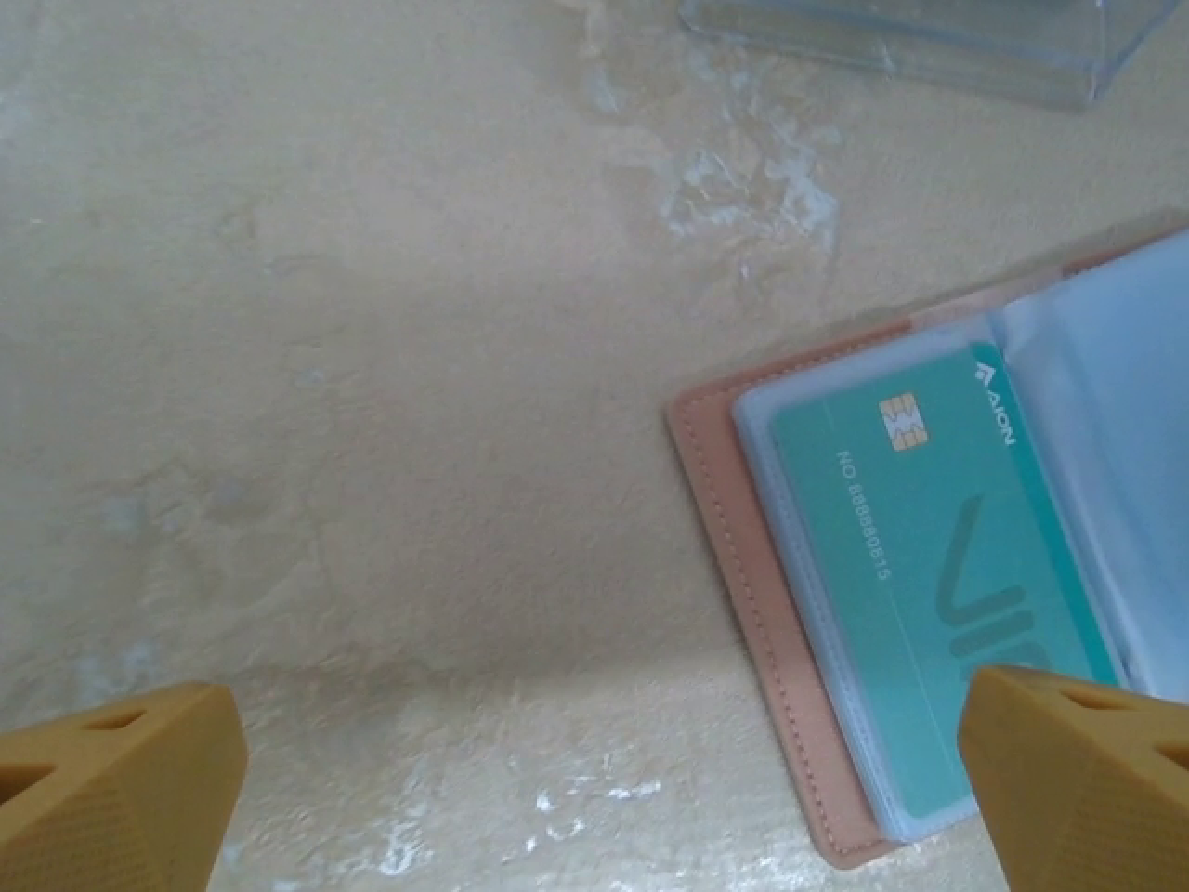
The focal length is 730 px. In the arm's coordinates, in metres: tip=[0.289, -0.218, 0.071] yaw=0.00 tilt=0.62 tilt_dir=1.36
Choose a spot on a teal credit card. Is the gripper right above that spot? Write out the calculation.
Teal credit card: pixel (929, 558)
Going straight down, the gripper lands at: (551, 647)
Gap right in the picture ~ 0.077 m
Gap up in the picture ~ 0.018 m
Picture right, in the arm's axes = (cos(yaw), sin(yaw)) = (cos(0.00), sin(0.00)) = (1.000, 0.000)
Picture up, in the arm's axes = (-sin(yaw), cos(yaw)) = (0.000, 1.000)
Move = gap right * picture right + gap up * picture up = 0.077 * (1.000, 0.000) + 0.018 * (0.000, 1.000) = (0.077, 0.018) m
Target = tip + move = (0.289, -0.218) + (0.077, 0.018) = (0.366, -0.200) m
Length of the move = sqrt(0.077**2 + 0.018**2) = 0.079 m
Lined up (within 0.02 m)? 0.079 >= 0.02, so no
